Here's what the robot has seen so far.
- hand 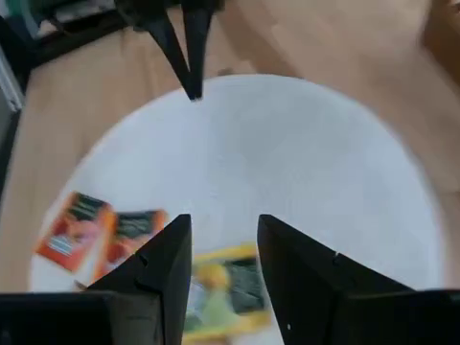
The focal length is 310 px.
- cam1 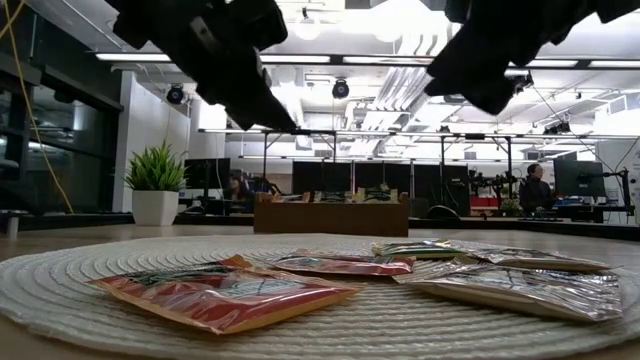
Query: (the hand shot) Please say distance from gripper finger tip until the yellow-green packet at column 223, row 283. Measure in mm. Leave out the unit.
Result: 150
